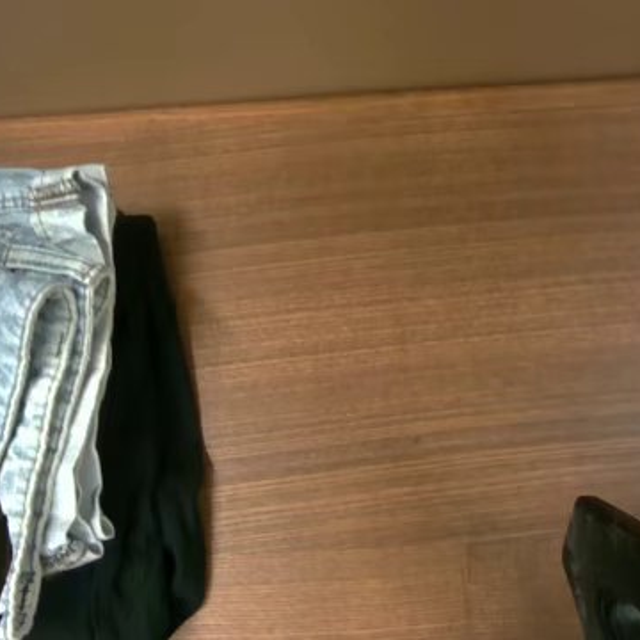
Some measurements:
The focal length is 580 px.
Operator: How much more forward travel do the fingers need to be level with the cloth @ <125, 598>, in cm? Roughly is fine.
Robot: 12
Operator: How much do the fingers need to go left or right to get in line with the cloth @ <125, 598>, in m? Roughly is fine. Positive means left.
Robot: 0.08
